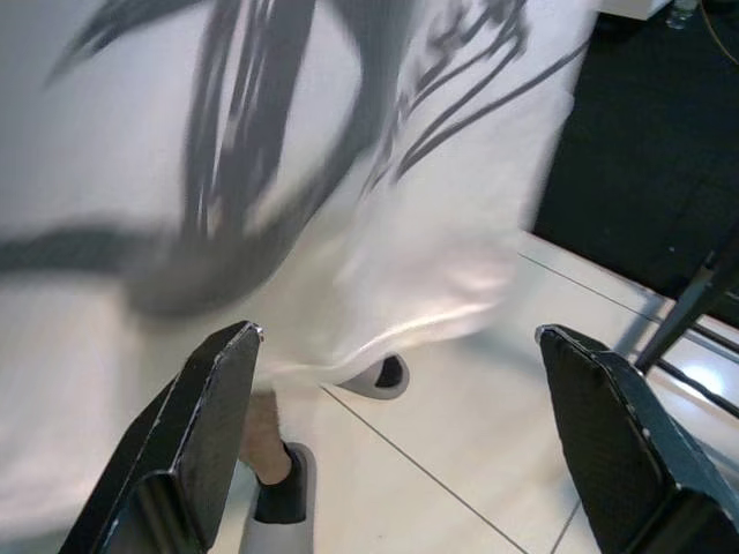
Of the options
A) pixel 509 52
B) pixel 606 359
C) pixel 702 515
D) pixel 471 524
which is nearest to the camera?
pixel 702 515

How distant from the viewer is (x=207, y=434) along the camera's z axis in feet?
0.257

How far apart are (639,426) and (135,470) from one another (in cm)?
7.5

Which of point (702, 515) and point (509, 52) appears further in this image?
point (509, 52)

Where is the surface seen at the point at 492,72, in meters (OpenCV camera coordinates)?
(0.060, -0.102, 0.242)

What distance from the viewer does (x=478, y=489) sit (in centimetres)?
78.2

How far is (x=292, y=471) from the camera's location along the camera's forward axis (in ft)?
2.402

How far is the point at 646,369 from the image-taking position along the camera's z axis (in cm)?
86.7

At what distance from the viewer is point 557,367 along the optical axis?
4.05 inches

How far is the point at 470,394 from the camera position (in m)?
0.889

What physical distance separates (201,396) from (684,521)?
7.5 centimetres

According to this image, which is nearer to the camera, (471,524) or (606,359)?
(606,359)

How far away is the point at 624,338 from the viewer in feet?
3.116

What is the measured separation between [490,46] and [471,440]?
0.734 meters

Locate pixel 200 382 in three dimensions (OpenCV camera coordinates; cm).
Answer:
(-3.0, 1.9, 8.1)

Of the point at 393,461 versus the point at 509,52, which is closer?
the point at 509,52

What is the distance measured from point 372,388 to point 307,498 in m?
0.211

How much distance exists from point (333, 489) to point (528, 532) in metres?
0.315

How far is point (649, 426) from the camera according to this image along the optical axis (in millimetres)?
72

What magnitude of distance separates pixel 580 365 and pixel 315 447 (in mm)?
806

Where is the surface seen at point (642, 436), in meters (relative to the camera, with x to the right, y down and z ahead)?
(0.041, 0.025, 0.072)

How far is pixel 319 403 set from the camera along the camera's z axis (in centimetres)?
88.3

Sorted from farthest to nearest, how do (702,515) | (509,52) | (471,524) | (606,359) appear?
(471,524), (509,52), (606,359), (702,515)
